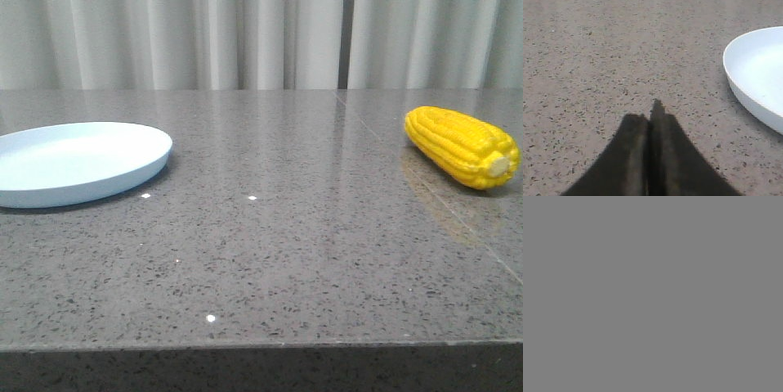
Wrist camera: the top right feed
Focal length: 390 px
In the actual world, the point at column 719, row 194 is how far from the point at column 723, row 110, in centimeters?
approx 20.7 cm
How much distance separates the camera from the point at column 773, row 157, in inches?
I'd estimate 9.4 in.
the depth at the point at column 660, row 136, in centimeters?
About 10.0 cm.
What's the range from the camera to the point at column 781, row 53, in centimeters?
Roughly 35.4 cm.
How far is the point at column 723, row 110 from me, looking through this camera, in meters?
Estimated at 0.278 m.
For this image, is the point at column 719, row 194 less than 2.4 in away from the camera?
no
